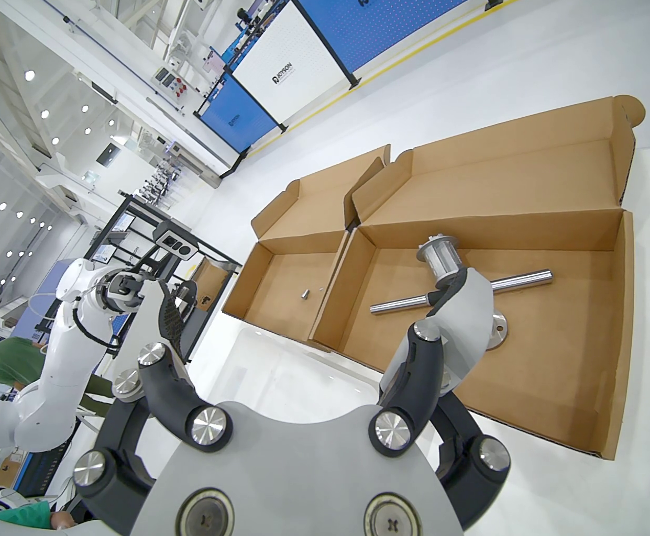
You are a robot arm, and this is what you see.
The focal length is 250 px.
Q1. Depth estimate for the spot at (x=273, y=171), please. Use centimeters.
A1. Maybe 304.3 centimeters.

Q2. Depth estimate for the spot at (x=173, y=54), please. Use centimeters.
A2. Maybe 392.8 centimeters.

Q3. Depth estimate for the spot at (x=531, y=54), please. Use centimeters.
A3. Maybe 134.3 centimeters.

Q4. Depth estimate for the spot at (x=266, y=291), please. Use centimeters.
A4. Maybe 64.9 centimeters.

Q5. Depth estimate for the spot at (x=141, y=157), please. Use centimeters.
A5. Maybe 428.3 centimeters.

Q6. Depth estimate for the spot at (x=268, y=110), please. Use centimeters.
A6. Maybe 341.9 centimeters.

